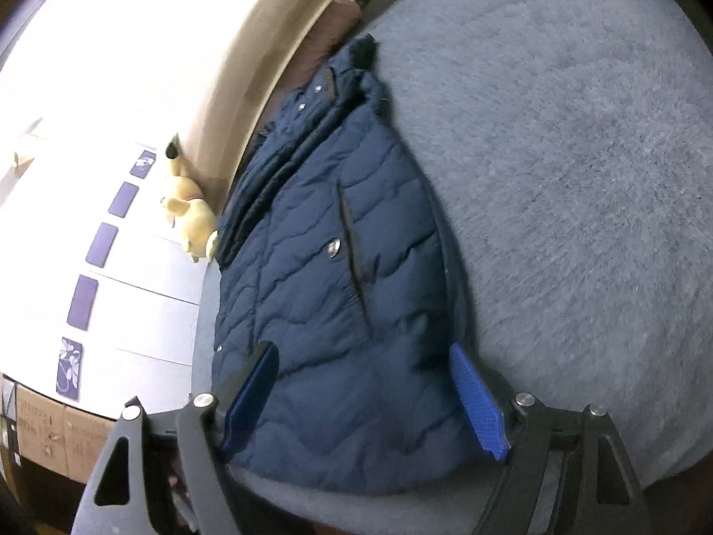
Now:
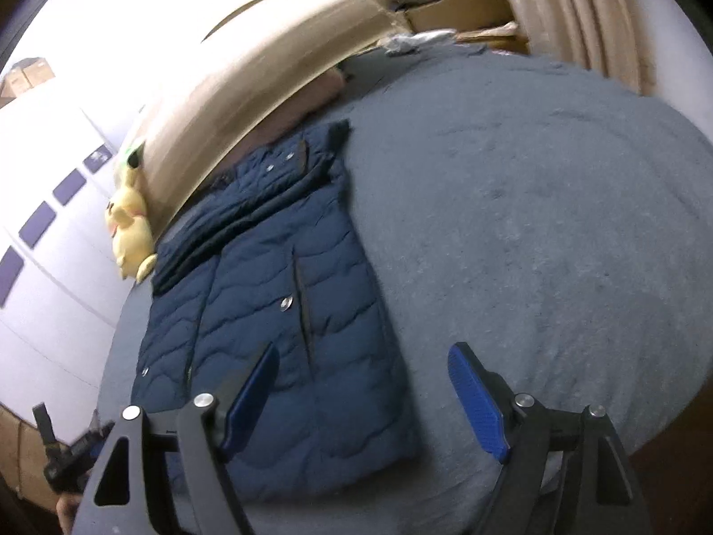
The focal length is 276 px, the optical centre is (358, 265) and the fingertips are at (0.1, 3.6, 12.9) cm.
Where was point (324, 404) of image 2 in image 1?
[381, 377]
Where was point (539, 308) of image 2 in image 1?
[666, 213]
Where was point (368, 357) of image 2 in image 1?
[424, 314]
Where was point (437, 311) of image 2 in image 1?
[526, 227]
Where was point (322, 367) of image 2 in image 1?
[377, 325]
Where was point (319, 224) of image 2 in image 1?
[361, 146]
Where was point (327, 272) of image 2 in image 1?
[374, 200]
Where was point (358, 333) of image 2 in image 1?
[419, 274]
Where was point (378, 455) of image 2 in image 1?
[436, 457]
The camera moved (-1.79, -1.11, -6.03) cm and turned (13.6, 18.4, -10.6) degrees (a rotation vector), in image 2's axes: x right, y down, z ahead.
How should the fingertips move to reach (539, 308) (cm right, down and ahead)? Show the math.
Match in image 1: (666, 213)
Lens distortion: too large to triangulate
Estimated depth ≈ 15.5 cm
Right of the camera ≈ 12.2 cm
Down from the camera ≈ 2.9 cm
Offset = (right, down, depth) - fingertips = (12.2, 2.9, 15.5) - (0.1, 3.6, 12.9) = (12.1, -0.7, 2.6) cm
Would closing now pinch that exact spot? no
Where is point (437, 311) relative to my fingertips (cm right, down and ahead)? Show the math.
Match in image 1: (526, 227)
Lens distortion: too large to triangulate
Estimated depth ≈ 19.9 cm
Right of the camera ≈ 6.0 cm
Down from the camera ≈ 3.5 cm
Offset = (right, down, depth) - fingertips = (6.0, 3.5, 19.9) - (0.1, 3.6, 12.9) = (5.9, -0.1, 7.0) cm
Would closing now pinch that exact spot? no
